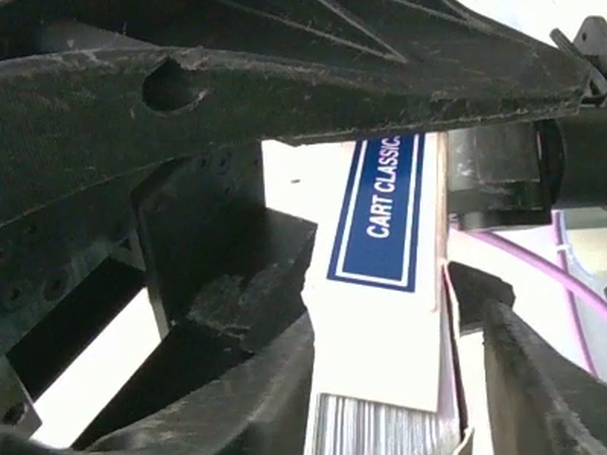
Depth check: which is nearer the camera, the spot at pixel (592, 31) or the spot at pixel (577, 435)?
The spot at pixel (577, 435).
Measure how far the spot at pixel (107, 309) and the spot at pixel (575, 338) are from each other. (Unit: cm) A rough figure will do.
40 cm.
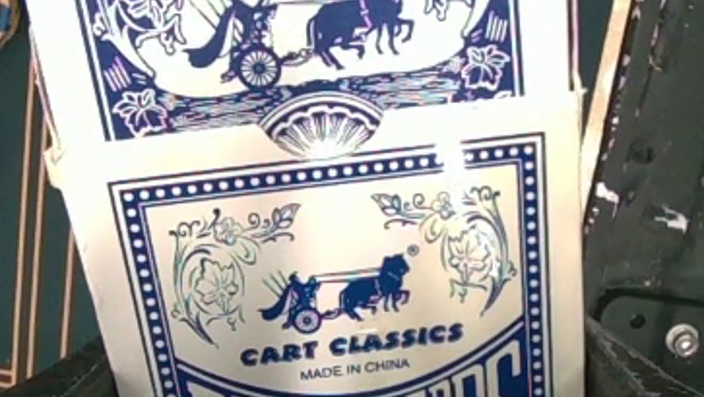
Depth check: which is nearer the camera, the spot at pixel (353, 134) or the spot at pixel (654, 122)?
The spot at pixel (353, 134).
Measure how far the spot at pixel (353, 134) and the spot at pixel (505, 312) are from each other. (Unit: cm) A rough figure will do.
3 cm.
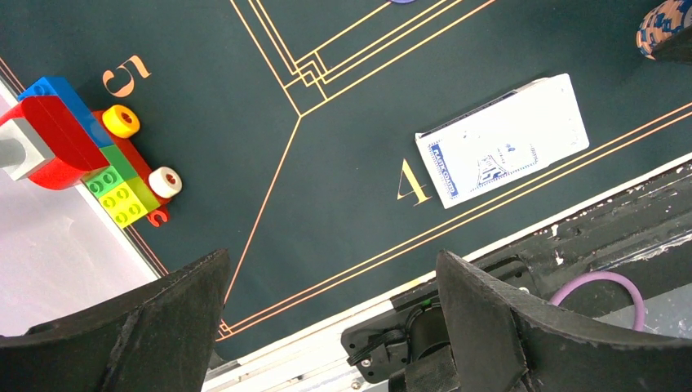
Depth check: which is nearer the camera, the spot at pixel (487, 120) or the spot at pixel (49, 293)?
The spot at pixel (487, 120).
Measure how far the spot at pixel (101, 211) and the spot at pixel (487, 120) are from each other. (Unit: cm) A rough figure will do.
39 cm.
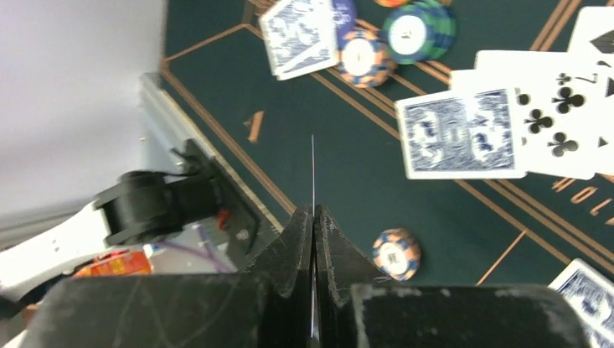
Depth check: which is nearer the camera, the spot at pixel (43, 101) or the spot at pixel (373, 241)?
The spot at pixel (373, 241).
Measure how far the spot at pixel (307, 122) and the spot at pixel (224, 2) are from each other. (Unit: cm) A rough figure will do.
19 cm.
